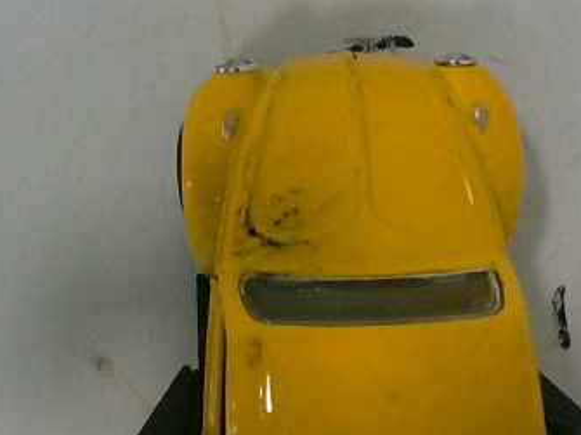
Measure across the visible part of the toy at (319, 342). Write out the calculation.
Actual size ~ 3.9 cm
Edges: (205, 348), (530, 332)
Apparent size = sqrt((530 - 205)**2 + (348 - 332)**2) = 325 px
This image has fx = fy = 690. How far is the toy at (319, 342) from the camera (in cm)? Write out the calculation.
Depth = focal length * actual size / apparent size = 690 * 3.9 / 325 = 8.3 cm
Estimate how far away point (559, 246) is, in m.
0.12
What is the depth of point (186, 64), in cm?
11.8
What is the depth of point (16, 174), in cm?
11.4
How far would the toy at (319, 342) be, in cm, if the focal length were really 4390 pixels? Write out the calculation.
Depth = focal length * actual size / apparent size = 4390 * 3.9 / 325 = 52.7 cm
